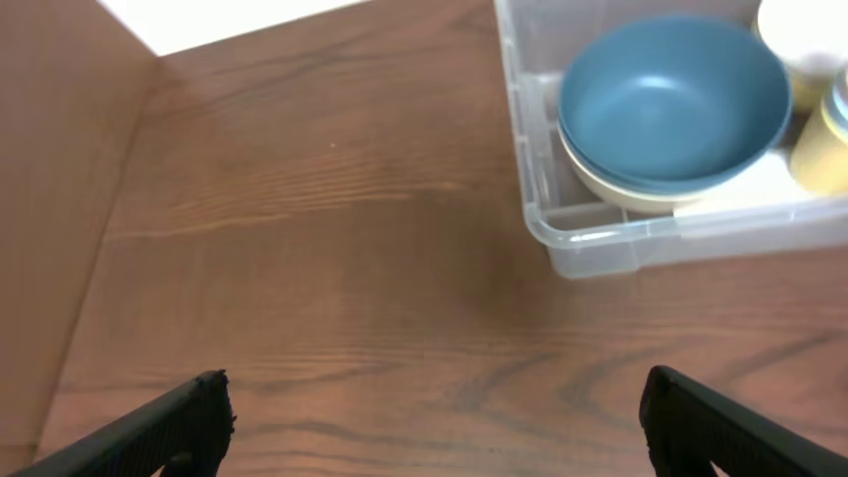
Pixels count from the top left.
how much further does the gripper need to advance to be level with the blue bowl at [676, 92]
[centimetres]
34.6 cm
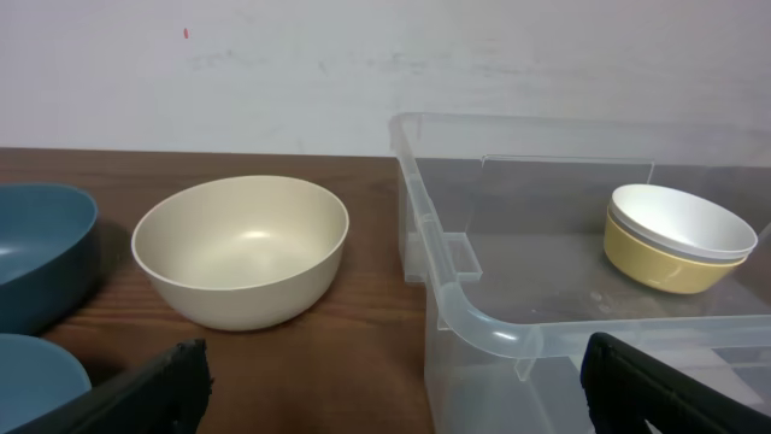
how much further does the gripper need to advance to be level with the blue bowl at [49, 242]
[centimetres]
24.0 cm
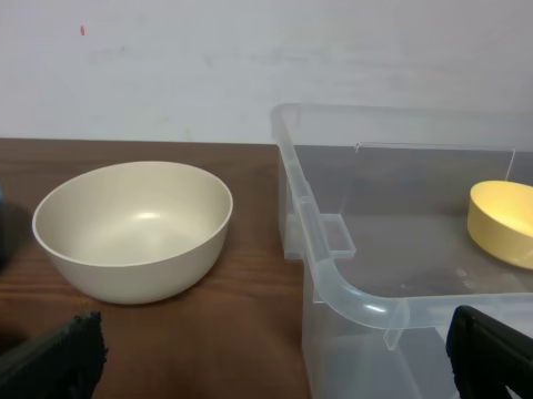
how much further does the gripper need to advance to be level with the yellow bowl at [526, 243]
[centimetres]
20.8 cm
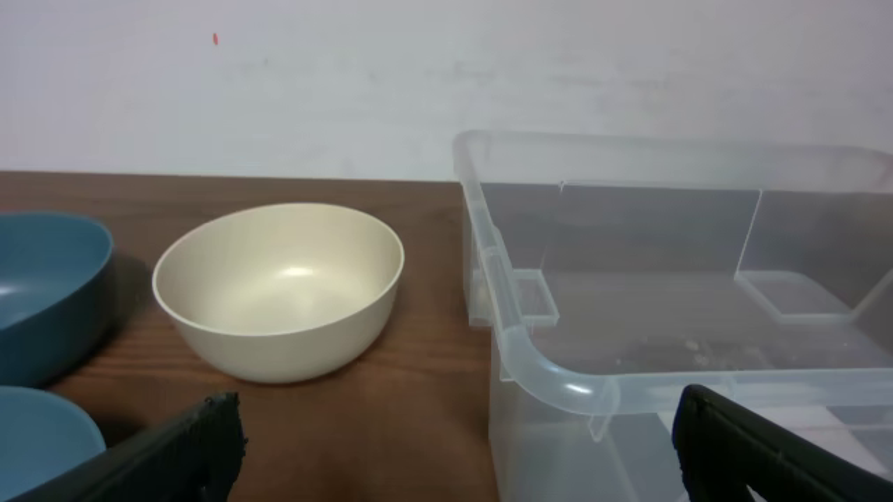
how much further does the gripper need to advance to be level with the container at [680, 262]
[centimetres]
31.1 cm
